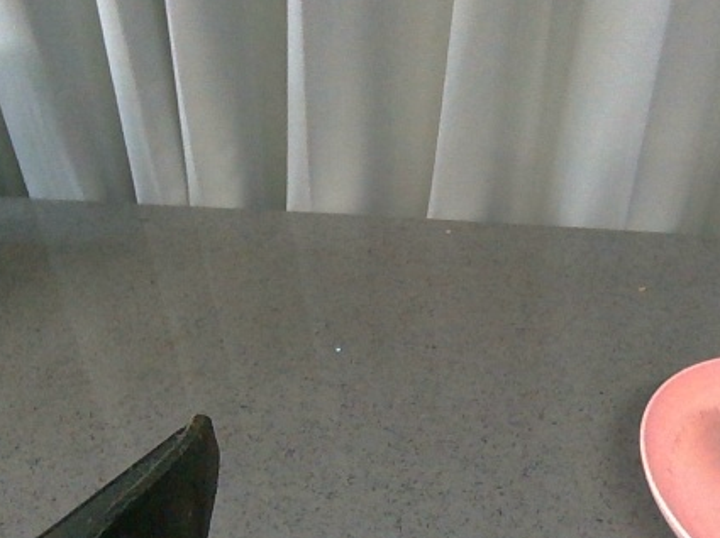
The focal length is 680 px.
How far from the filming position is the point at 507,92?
65.9 centimetres

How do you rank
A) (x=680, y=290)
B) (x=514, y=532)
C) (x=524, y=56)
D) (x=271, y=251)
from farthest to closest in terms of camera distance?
(x=271, y=251) → (x=524, y=56) → (x=680, y=290) → (x=514, y=532)

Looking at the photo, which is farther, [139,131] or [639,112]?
[139,131]

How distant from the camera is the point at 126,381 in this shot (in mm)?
516

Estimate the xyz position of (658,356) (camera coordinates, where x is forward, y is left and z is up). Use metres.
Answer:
(0.504, -0.231, -0.068)

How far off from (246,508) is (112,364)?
19.8cm

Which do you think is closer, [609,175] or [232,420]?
[232,420]

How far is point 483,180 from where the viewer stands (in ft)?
2.308

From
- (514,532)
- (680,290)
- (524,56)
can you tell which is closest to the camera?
(514,532)

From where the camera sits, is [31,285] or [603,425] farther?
[31,285]

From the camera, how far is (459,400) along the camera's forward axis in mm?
473

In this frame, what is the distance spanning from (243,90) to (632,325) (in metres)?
0.448

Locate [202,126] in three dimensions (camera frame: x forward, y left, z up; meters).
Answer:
(0.727, 0.162, 0.148)

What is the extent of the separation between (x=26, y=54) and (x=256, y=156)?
9.63 inches

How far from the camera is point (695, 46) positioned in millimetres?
595

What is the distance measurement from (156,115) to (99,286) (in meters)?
0.199

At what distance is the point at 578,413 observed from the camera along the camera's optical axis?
0.452 m

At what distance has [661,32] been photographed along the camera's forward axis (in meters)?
0.585

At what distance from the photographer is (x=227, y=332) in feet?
1.861

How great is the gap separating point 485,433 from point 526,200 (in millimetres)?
350

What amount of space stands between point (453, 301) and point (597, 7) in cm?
29.7

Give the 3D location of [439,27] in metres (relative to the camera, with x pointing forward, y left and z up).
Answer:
(0.646, -0.076, 0.228)

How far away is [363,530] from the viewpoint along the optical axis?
1.239ft
